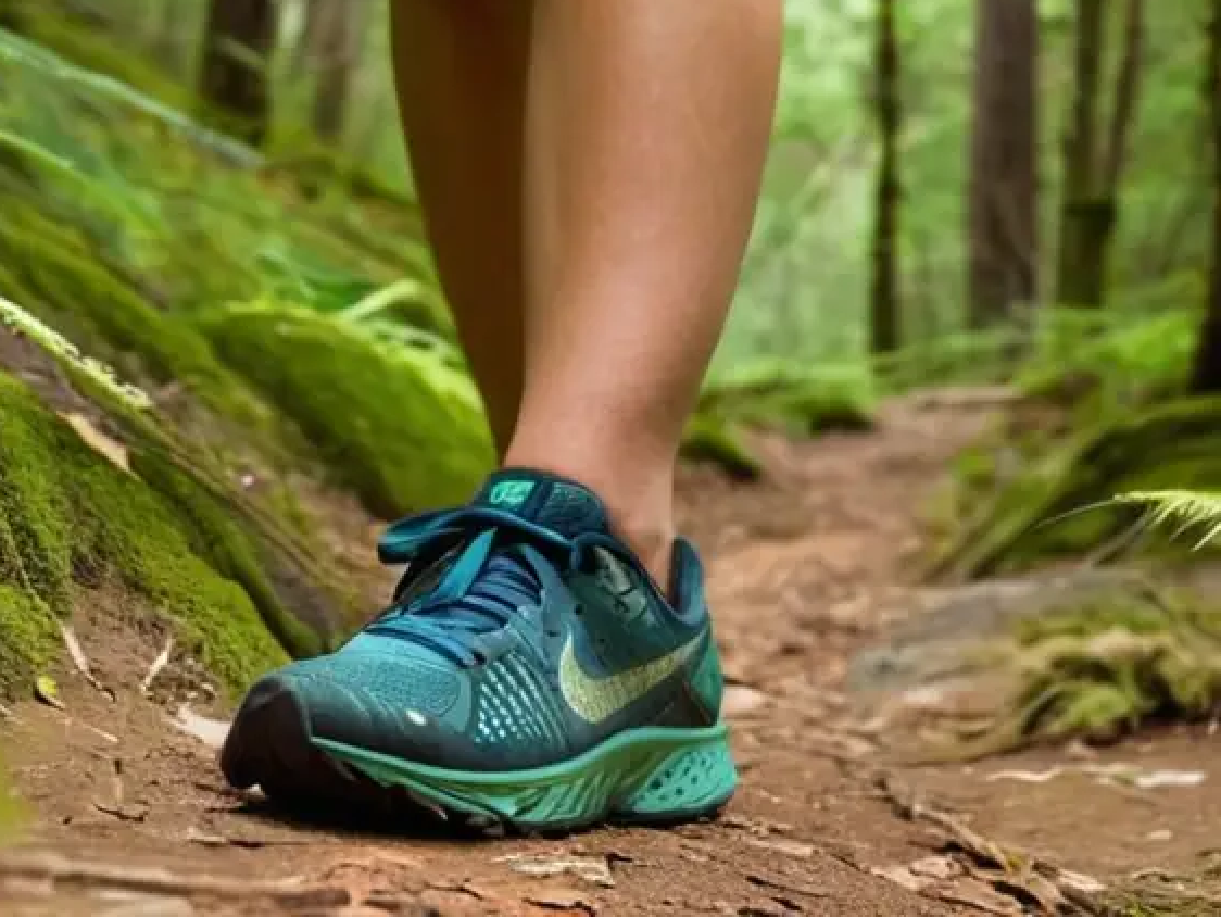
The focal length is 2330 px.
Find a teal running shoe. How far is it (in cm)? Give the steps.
Position in the image: (507, 679)
Edge pixels: (233, 726), (711, 644)
Size in pixels = √((711 - 233)² + (726 - 644)²) = 485 px
Real size ≈ 23.4 cm
Depth = focal length · real size / size in pixels = 2330 · 23.4 / 485 = 112.4 cm
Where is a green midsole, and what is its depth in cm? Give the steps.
Position in the image: (576, 781)
Edge pixels: (324, 750), (733, 776)
Size in pixels = √((733 - 324)² + (776 - 750)²) = 410 px
Real size ≈ 20.4 cm
Depth = focal length · real size / size in pixels = 2330 · 20.4 / 410 = 115.9 cm
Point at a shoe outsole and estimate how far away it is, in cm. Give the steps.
Position in the image: (459, 794)
Edge pixels: (220, 763), (728, 798)
Size in pixels = √((728 - 220)² + (798 - 763)²) = 509 px
Real size ≈ 22.6 cm
Depth = focal length · real size / size in pixels = 2330 · 22.6 / 509 = 103.5 cm
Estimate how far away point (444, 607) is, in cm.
112.1
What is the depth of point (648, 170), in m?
1.209
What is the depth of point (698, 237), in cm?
121.6
